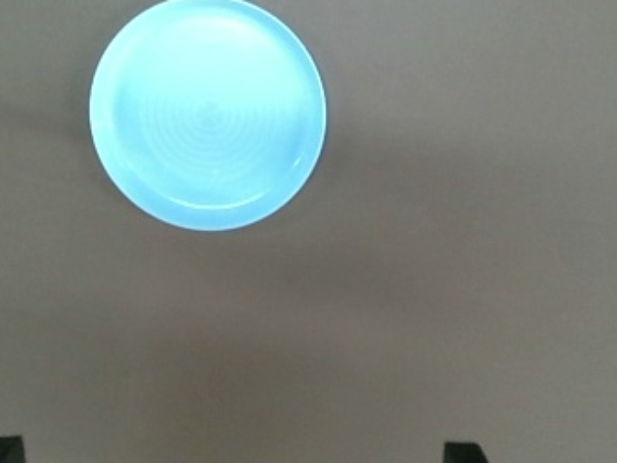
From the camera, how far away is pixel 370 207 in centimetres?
59.7

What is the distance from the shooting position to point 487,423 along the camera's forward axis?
25.86 inches

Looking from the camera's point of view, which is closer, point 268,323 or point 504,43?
point 504,43

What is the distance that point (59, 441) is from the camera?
0.645m

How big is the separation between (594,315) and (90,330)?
44.1 cm

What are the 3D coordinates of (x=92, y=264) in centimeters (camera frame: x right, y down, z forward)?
(-18.4, 2.8, 60.0)

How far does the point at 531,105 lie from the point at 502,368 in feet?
0.769

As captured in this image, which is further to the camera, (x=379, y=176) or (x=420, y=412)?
(x=420, y=412)

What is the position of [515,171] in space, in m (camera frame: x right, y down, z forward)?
(0.172, -0.051, 0.593)

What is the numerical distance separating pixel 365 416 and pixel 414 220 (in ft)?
0.613

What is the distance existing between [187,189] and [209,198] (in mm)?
20

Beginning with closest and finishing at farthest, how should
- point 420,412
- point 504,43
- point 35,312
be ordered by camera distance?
point 504,43, point 35,312, point 420,412

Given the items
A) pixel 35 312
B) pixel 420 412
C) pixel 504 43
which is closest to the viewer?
pixel 504 43

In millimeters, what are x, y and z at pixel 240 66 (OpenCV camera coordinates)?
(-54, -131, 557)

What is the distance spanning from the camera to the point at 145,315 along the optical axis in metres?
0.615

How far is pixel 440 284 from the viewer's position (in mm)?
618

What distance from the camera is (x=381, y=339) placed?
0.630 metres

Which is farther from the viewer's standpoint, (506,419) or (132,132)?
(506,419)

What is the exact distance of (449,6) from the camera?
0.554 meters

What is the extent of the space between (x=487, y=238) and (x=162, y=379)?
310 mm

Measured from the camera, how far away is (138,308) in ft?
2.009

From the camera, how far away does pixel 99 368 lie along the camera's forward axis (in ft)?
2.055

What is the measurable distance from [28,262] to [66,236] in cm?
4.1
